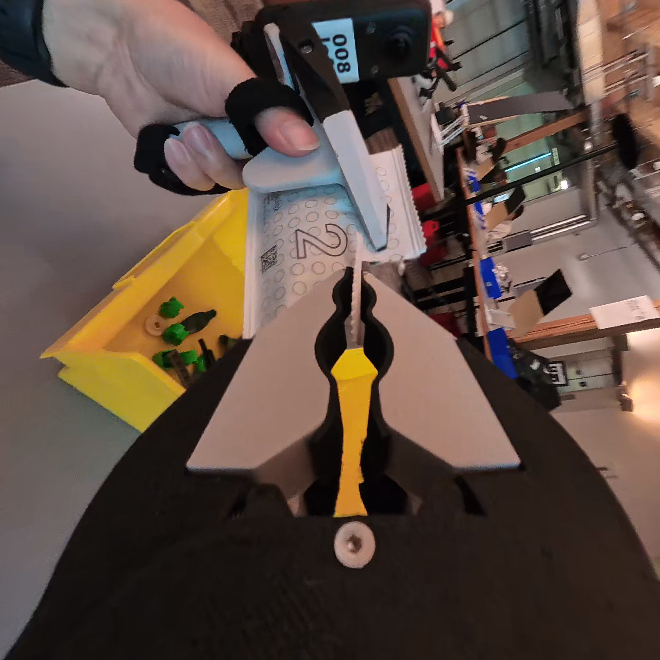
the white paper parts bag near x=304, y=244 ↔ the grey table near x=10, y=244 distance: 20 cm
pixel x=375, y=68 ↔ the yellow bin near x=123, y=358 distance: 23 cm
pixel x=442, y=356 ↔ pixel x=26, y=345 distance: 25 cm
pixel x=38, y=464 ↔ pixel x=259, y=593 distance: 24 cm
